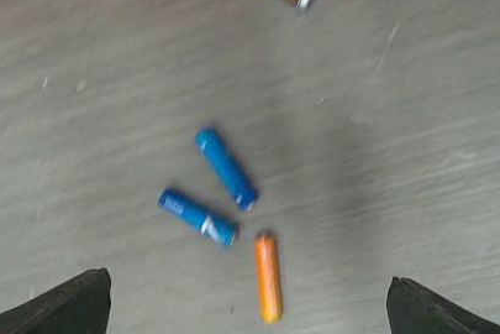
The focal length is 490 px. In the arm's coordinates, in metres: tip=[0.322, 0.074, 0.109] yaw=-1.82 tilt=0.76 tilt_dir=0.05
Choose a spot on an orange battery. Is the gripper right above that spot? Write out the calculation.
Orange battery: pixel (267, 252)
Going straight down, the gripper lands at: (300, 233)
Error right in the image ≈ -0.014 m
Error up in the image ≈ -0.009 m
Image right, in the arm's axes = (cos(yaw), sin(yaw)) = (cos(-1.82), sin(-1.82)) = (-0.247, -0.969)
Image up, in the arm's axes = (-sin(yaw), cos(yaw)) = (0.969, -0.247)
Move = error right × image right + error up × image up = -0.014 × (-0.247, -0.969) + (-0.009) × (0.969, -0.247) = (-0.005, 0.016) m
New position = tip + move = (0.322, 0.074) + (-0.005, 0.016) = (0.317, 0.090) m
Length of the move = √((-0.005)² + 0.016²) = 0.017 m
Lined up (within 0.02 m)? 0.017 < 0.02, so yes
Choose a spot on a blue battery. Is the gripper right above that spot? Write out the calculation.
Blue battery: pixel (209, 141)
Going straight down, the gripper lands at: (300, 233)
Error right in the image ≈ -0.043 m
Error up in the image ≈ 0.044 m
Image right, in the arm's axes = (cos(yaw), sin(yaw)) = (cos(-1.82), sin(-1.82)) = (-0.247, -0.969)
Image up, in the arm's axes = (-sin(yaw), cos(yaw)) = (0.969, -0.247)
Move = error right × image right + error up × image up = -0.043 × (-0.247, -0.969) + 0.044 × (0.969, -0.247) = (0.053, 0.031) m
New position = tip + move = (0.322, 0.074) + (0.053, 0.031) = (0.375, 0.105) m
Length of the move = √(0.053² + 0.031²) = 0.061 m
Lined up (within 0.02 m)? 0.061 ≥ 0.02, so no
